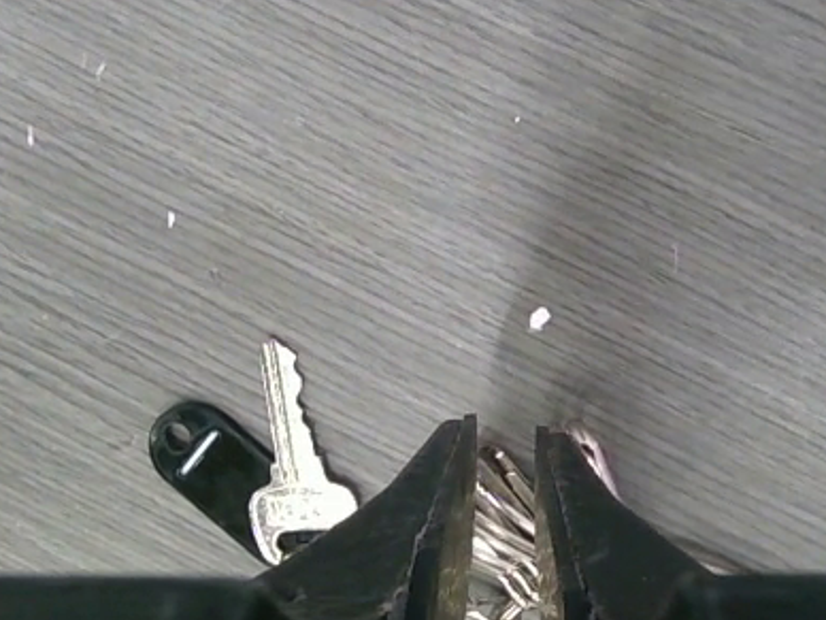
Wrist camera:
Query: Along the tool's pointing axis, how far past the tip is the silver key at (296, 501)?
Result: 0.011 meters ahead.
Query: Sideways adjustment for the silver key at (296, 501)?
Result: 0.047 meters left, roughly.
